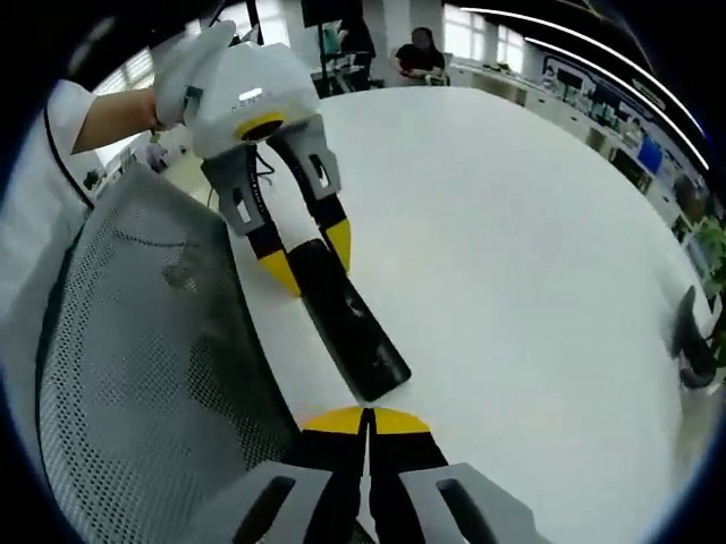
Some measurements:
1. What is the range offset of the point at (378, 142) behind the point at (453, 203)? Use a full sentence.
In this image, the point at (378, 142) is behind the point at (453, 203) by roughly 0.10 m.
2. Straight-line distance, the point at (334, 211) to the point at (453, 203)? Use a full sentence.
A straight line from the point at (334, 211) to the point at (453, 203) would be 0.16 m long.
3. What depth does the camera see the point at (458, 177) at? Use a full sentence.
The image puts the point at (458, 177) at a depth of 0.29 m.
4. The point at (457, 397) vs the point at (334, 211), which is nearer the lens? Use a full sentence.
Looking at the point at (457, 397) and the point at (334, 211), the camera sits closer to the point at (457, 397).
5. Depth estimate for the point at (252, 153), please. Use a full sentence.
The z-distance from the camera to the point at (252, 153) is 0.14 m.
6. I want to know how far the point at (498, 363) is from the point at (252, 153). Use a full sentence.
The distance from the point at (498, 363) to the point at (252, 153) is 0.25 m.
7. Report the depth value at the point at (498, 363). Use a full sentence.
The distance from the camera to the point at (498, 363) is 0.16 m.
